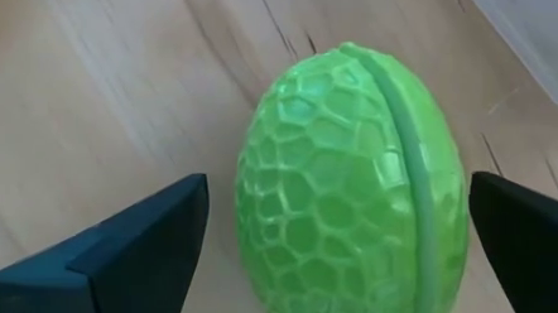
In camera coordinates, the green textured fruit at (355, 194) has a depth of 0.072 m.
